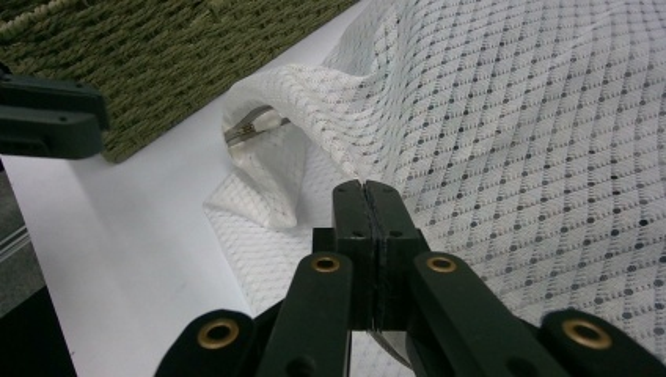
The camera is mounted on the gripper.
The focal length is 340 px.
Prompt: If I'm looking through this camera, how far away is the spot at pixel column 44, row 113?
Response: 16 cm.

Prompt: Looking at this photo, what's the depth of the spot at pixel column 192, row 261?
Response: 23 cm.

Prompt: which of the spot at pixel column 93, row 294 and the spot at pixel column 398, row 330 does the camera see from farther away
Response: The spot at pixel column 93, row 294.

